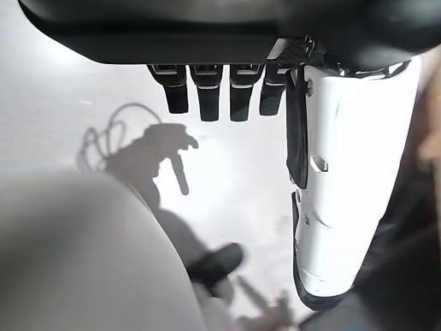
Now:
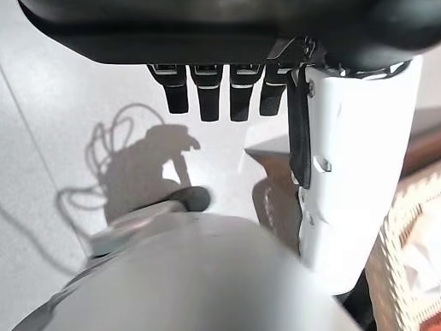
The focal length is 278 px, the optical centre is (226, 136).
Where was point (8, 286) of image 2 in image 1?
[92, 175]
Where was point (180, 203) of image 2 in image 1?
hidden
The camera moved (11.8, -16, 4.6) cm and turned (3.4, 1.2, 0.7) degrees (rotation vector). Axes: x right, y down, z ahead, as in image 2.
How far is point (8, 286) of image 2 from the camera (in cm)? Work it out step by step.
Same point in image 1: (92, 175)
Lens distortion: small
Without the rotation = (92, 175) rotated by (-3.4, -1.2, -0.7) degrees = (84, 194)
Parallax in y = 194 − 286 = -92 px
Pixels from centre = 194 − 136 = 58 px
Depth = (focal length × move down − pixels from centre × move ahead) / parallax = (278 × (-16) − 58 × 4.6) / (-92) = (-4448 − 266.8) / (-92) = -4714.8 / (-92) = 51.2 cm
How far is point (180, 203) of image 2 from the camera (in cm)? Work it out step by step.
Same point in image 1: hidden, so can't triangulate
Depth ≈ 58.2 cm
